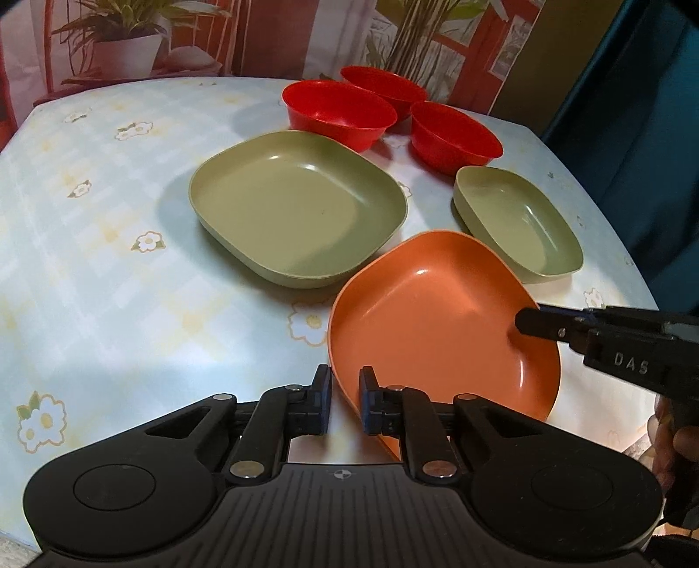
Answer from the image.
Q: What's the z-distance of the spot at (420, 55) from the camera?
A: 472mm
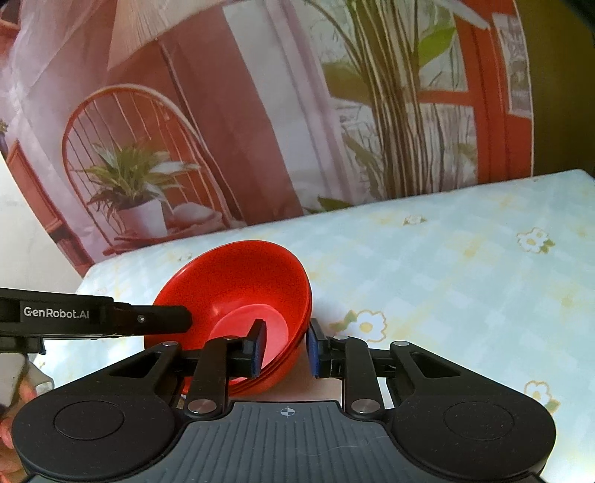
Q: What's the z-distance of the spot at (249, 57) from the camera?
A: 299mm
